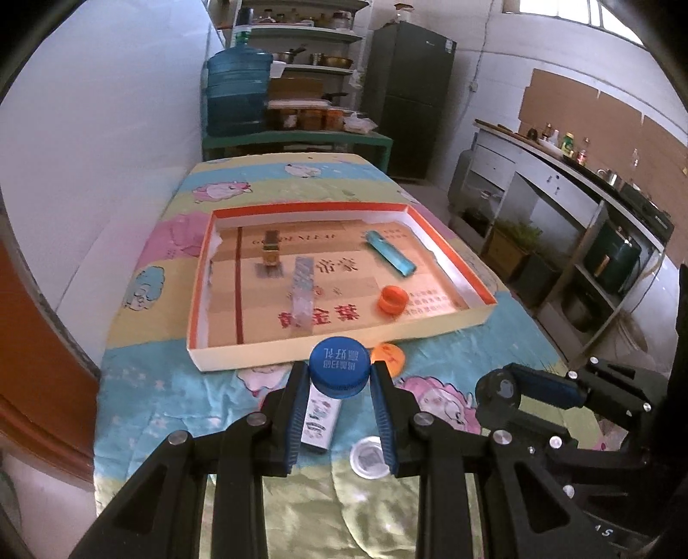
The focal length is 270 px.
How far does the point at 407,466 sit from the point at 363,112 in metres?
2.380

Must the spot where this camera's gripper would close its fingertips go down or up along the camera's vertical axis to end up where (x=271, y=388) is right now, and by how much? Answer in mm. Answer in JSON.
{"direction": "down", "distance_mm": 32}

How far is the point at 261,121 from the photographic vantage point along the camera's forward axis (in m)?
0.848

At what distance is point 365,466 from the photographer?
0.157 m

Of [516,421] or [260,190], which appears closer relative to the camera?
[516,421]

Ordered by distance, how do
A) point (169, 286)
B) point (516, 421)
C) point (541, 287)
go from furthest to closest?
point (541, 287)
point (169, 286)
point (516, 421)

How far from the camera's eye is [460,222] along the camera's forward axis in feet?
4.935

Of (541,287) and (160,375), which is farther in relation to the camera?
(541,287)

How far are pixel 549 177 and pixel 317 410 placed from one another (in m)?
1.328

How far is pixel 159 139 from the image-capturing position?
0.339m

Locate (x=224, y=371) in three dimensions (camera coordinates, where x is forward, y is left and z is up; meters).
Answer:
(0.191, 0.092, -0.056)

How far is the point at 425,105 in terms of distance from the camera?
1.685 metres

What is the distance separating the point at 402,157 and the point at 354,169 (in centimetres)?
175.0

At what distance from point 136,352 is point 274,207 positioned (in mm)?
253

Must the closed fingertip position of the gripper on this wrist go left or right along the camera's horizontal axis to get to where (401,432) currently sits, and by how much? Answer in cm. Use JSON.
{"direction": "right", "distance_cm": 1.9}

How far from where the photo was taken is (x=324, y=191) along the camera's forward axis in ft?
1.545

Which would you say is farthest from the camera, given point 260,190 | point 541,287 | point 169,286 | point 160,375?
point 541,287

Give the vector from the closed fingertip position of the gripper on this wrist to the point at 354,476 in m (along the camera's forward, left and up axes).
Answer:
(0.021, -0.010, -0.085)

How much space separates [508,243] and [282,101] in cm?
128.0

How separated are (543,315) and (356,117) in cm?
129.2

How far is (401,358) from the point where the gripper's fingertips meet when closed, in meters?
0.100

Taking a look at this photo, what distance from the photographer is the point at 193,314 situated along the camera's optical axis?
193 millimetres

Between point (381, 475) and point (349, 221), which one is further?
point (349, 221)

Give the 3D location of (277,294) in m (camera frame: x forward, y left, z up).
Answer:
(0.257, 0.063, 0.006)

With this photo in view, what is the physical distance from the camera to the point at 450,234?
42.2 cm

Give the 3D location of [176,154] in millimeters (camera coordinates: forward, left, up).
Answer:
(464, 387, 346)

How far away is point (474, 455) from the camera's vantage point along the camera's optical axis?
63 mm
